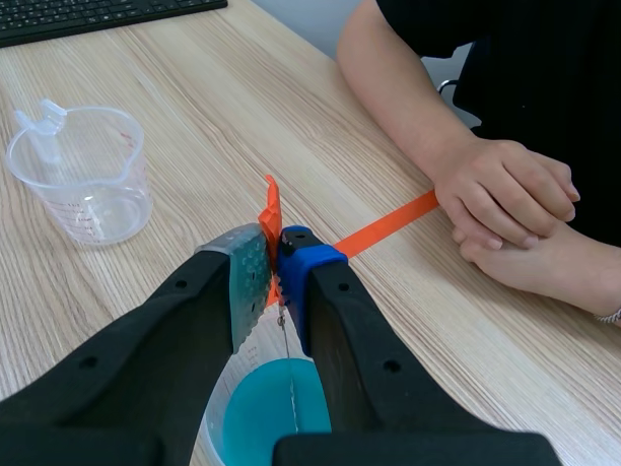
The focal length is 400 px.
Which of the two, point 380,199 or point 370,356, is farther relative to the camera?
point 380,199

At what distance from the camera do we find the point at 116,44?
0.553m

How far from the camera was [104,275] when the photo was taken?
12.73 inches

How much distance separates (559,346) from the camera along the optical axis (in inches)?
12.30

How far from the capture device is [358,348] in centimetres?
7.0

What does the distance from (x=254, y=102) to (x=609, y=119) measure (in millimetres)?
392

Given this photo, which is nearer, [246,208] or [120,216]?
[120,216]

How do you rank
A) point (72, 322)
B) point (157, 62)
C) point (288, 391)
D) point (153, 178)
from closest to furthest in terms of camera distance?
point (288, 391) < point (72, 322) < point (153, 178) < point (157, 62)

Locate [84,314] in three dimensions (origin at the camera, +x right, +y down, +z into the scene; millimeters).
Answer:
(-172, 62, 302)

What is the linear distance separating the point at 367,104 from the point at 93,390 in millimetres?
468

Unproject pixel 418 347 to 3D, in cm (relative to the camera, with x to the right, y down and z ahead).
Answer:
(8.3, 8.8, 30.4)

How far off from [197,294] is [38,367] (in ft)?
0.869

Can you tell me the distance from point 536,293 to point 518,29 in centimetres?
29.3

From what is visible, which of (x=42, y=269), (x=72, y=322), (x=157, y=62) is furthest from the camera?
(x=157, y=62)

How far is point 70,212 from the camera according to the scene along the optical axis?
11.52 inches

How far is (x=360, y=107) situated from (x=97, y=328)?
37.8 cm

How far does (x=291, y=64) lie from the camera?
0.552 m

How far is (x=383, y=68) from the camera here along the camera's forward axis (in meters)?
0.459

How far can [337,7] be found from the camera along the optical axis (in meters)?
0.757

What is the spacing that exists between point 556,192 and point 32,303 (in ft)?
1.334

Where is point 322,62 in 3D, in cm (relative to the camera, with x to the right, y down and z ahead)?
(1.6, -24.3, 56.2)

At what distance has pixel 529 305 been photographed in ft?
1.100
